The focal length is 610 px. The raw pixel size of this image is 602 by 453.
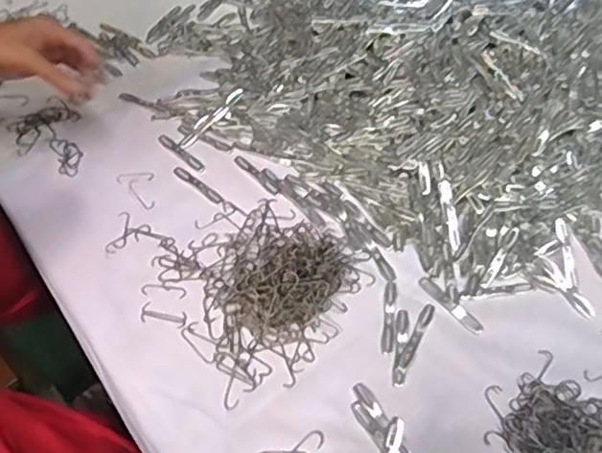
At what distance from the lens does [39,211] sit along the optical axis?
0.608 meters

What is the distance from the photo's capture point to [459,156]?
1.973ft

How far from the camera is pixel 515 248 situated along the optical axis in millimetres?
568

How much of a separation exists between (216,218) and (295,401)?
202mm

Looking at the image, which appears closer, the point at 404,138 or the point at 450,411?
the point at 450,411

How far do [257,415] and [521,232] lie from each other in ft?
0.971

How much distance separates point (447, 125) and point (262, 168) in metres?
0.195

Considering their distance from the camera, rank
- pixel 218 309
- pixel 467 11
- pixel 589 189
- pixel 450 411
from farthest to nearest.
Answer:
pixel 467 11
pixel 589 189
pixel 218 309
pixel 450 411

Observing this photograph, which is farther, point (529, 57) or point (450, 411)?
point (529, 57)

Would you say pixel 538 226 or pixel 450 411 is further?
pixel 538 226

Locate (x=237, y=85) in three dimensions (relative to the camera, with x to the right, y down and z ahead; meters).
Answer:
(-0.074, -0.162, 0.702)

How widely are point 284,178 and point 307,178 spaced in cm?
2.4

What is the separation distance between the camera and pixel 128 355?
521mm

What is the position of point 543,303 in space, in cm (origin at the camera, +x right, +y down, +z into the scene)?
(21.6, 6.9, 54.2)

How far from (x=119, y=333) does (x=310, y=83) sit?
0.339 metres

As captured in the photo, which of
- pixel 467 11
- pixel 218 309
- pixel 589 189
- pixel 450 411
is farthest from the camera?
pixel 467 11

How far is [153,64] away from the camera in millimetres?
739

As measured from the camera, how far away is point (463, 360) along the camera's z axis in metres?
0.511

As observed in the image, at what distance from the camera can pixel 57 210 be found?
24.04 inches

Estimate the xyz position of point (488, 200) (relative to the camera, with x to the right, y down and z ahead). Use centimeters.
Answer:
(18.2, -2.6, 58.9)

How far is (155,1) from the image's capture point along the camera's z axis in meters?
0.818

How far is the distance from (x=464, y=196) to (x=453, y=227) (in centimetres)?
3.4

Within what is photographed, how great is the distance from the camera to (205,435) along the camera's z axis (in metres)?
0.478
